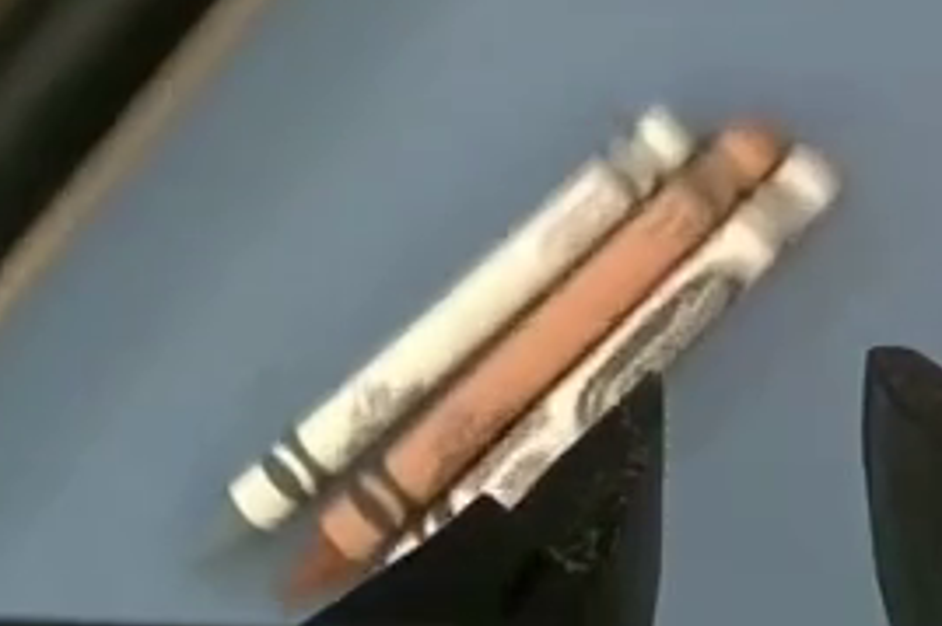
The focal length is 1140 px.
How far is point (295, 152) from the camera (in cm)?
16.6
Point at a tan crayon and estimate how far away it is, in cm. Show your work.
Position in the image: (390, 491)
Edges: (287, 591), (762, 131)
Size in the image = √((762 - 287)² + (591 - 131)²) = 661 px
Real size ≈ 9.0 cm
Depth = focal length · real size / size in the image = 1140 · 9.0 / 661 = 15.5 cm
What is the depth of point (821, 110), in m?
0.16
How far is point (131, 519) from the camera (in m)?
0.16
